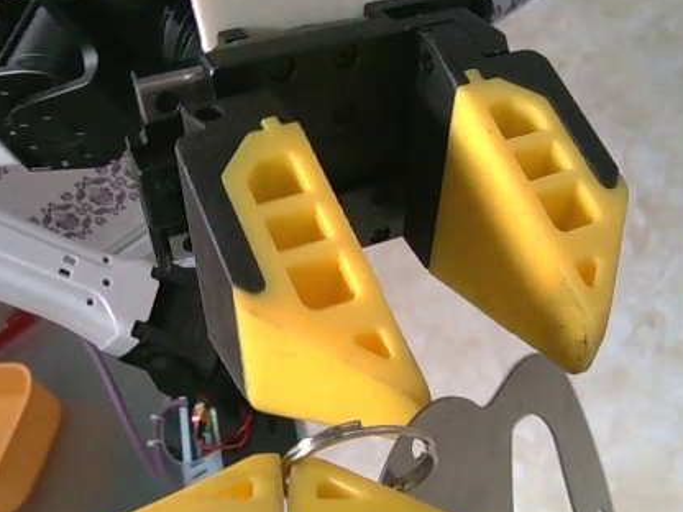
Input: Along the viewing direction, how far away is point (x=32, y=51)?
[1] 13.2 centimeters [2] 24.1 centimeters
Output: 2
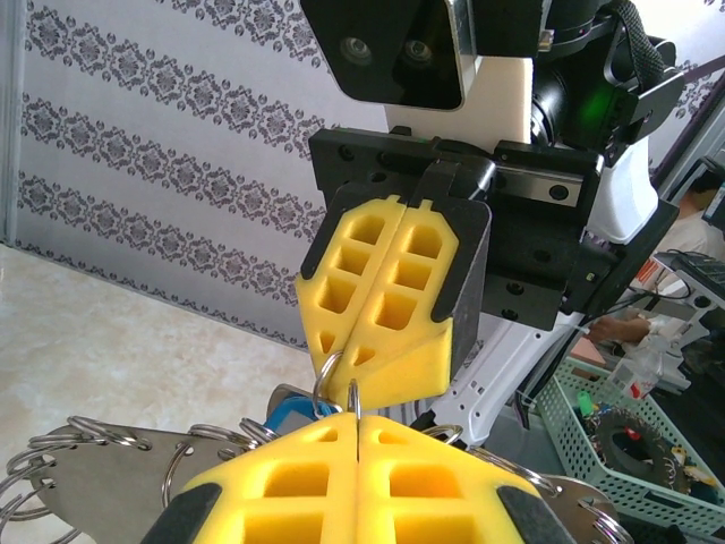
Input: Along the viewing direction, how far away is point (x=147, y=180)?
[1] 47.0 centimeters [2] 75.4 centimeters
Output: 2
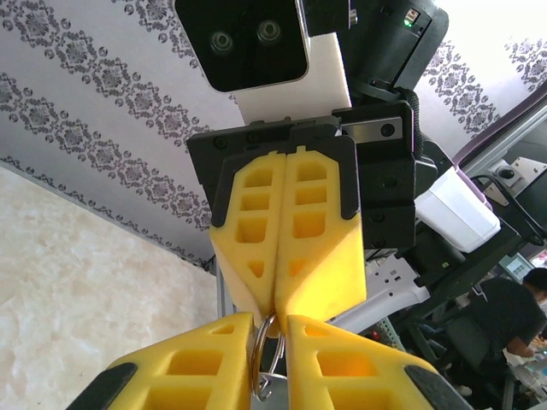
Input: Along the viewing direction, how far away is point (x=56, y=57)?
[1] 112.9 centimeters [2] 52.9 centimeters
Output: 2
